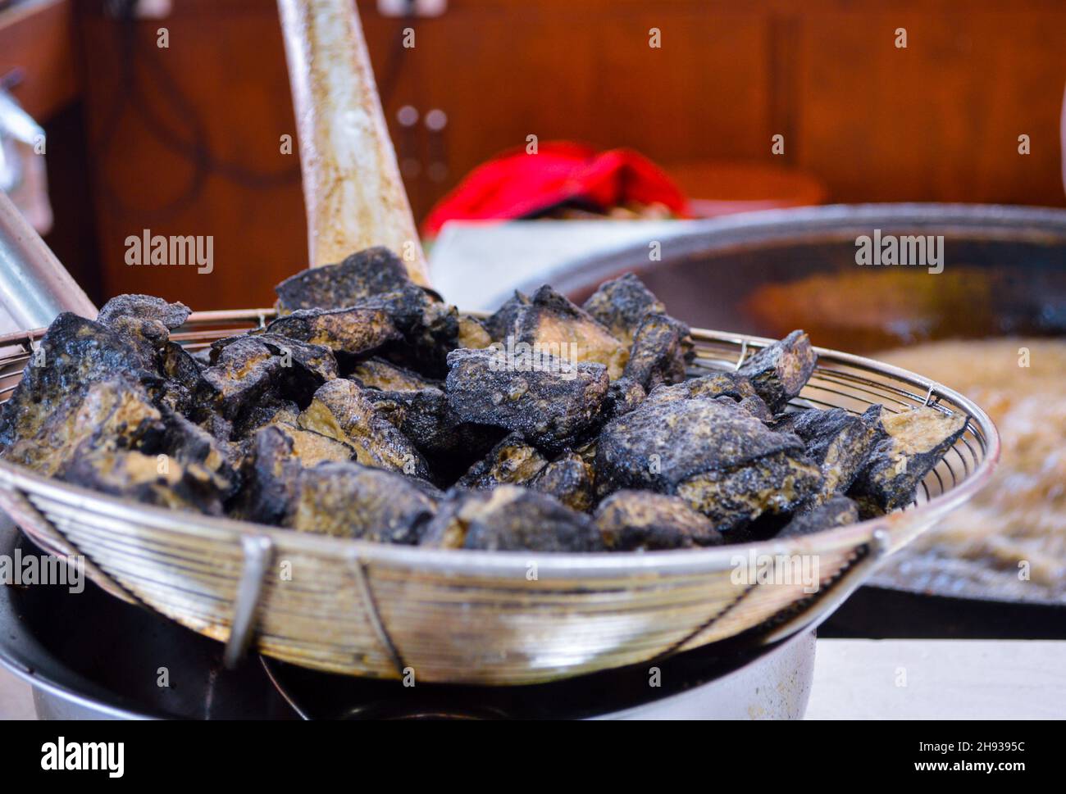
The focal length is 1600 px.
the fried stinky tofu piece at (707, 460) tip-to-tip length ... 6.3 centimeters
